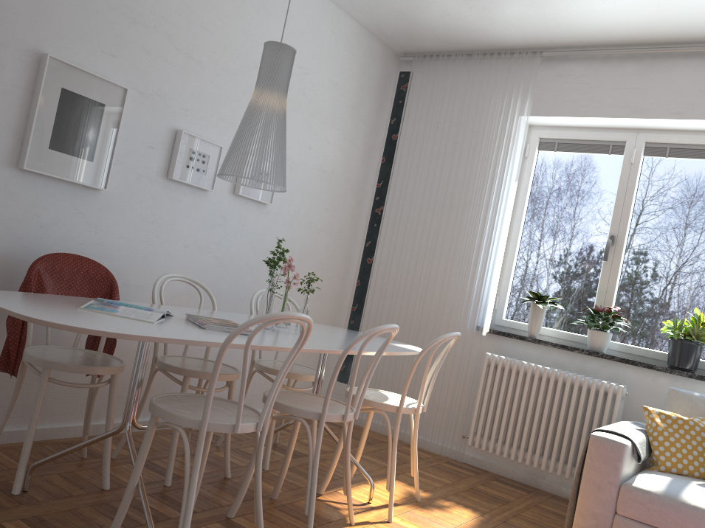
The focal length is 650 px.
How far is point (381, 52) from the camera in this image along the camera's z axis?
16.5 ft

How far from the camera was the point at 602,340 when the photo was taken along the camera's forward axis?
413 centimetres

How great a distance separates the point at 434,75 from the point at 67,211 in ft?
9.66

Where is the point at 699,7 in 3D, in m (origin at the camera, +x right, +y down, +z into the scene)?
(1.89, -1.40, 3.58)

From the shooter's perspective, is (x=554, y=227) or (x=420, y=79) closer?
(x=554, y=227)

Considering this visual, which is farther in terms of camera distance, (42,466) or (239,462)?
(239,462)

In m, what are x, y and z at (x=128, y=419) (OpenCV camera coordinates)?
(-0.83, 0.57, 2.41)

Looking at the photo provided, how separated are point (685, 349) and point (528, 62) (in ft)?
7.08

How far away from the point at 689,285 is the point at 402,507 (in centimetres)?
232

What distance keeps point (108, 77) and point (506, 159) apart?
264cm

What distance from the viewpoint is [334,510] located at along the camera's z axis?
119 inches

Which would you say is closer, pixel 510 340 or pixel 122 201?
pixel 122 201

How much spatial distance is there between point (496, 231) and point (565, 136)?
868 millimetres

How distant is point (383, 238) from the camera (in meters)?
5.04

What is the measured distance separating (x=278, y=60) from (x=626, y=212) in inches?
108

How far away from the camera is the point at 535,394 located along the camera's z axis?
4.11m

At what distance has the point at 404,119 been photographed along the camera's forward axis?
505 centimetres

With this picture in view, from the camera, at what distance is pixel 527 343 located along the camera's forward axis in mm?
4370

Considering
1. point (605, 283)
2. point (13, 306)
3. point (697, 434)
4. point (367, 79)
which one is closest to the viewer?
point (13, 306)

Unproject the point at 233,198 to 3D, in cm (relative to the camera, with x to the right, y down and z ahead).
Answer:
(-73, -40, 400)

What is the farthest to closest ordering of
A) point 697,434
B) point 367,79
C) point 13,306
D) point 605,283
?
1. point 367,79
2. point 605,283
3. point 697,434
4. point 13,306

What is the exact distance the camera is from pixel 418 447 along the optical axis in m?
4.64

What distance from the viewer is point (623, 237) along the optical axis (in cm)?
433
